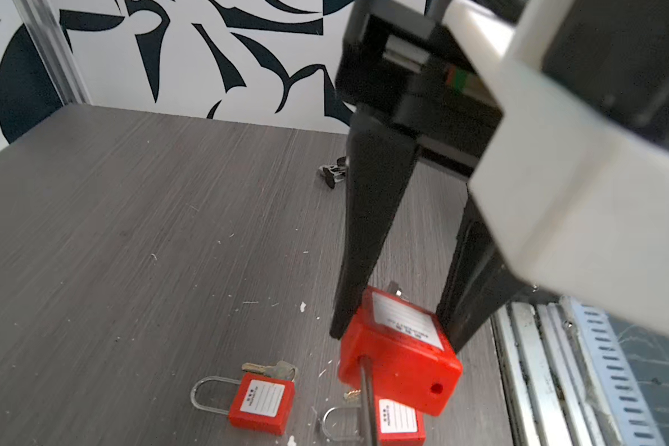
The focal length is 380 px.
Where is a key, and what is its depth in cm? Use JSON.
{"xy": [282, 370], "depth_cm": 36.0}
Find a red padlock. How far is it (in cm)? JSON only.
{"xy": [394, 332], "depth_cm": 12.9}
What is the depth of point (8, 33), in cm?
59.7
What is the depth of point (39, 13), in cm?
62.2
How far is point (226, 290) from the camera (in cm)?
42.1
